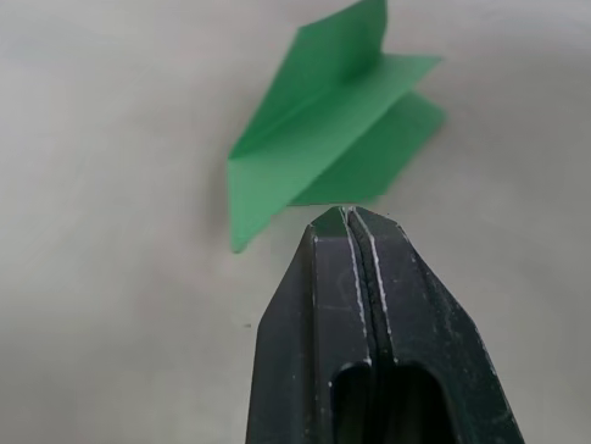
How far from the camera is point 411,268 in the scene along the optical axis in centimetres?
6.9

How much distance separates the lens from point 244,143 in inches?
7.51

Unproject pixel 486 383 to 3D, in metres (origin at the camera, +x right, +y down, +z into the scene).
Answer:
(0.023, 0.020, 0.059)

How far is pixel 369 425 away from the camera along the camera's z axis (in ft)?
0.207

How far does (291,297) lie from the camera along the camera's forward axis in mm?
69

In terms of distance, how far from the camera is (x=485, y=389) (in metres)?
0.058

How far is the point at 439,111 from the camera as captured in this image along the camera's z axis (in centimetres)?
23.3

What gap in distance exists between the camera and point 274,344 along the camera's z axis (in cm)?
6.3

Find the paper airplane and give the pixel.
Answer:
[334, 136]

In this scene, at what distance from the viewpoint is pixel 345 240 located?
0.074 metres

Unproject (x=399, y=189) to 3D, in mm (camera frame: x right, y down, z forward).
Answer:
(44, -14, 201)
